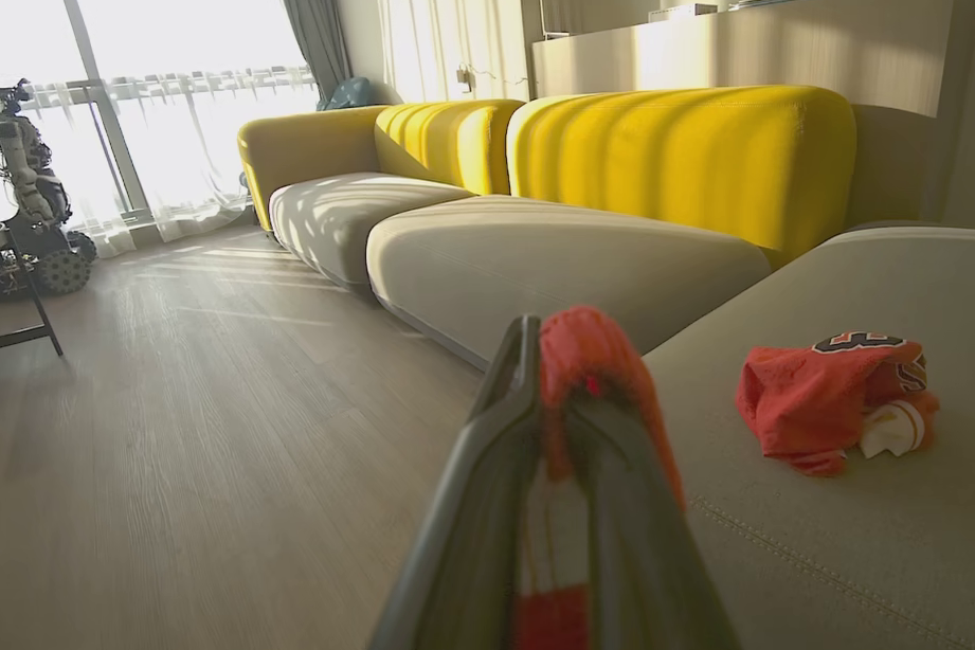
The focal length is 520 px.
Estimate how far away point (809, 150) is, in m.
1.17
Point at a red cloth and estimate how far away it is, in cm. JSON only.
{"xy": [811, 389], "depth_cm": 48.7}
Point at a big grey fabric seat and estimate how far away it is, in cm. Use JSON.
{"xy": [967, 547], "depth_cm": 40.6}
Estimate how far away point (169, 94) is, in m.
3.07
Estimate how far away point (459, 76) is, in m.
2.64
